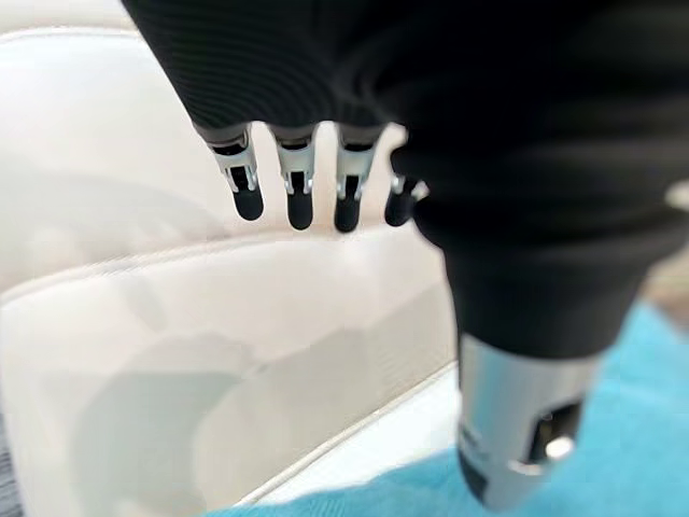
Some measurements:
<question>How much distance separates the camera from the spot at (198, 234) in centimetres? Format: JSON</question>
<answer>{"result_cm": 23.2}</answer>
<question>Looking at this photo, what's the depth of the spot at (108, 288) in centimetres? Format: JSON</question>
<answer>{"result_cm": 19.7}</answer>
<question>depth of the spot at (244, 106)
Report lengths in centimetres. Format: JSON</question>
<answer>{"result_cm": 8.2}</answer>
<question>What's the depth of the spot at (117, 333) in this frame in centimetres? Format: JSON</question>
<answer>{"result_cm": 19.3}</answer>
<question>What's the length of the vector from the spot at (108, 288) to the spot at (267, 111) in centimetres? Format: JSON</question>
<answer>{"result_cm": 17.3}</answer>
